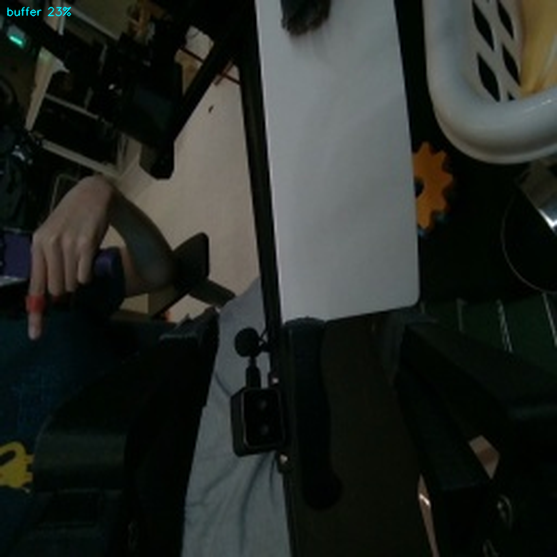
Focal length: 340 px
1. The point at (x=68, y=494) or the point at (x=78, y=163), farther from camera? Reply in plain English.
The point at (x=78, y=163) is the more distant one.
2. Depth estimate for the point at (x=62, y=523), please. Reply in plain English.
69 millimeters.
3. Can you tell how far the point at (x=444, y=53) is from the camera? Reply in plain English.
Roughly 154 millimeters.
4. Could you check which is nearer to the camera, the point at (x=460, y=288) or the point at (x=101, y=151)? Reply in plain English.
Should be the point at (x=460, y=288).
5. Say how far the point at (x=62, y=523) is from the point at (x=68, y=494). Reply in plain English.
I'd say 4 millimeters.
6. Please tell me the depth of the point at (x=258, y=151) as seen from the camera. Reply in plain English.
448 millimeters.
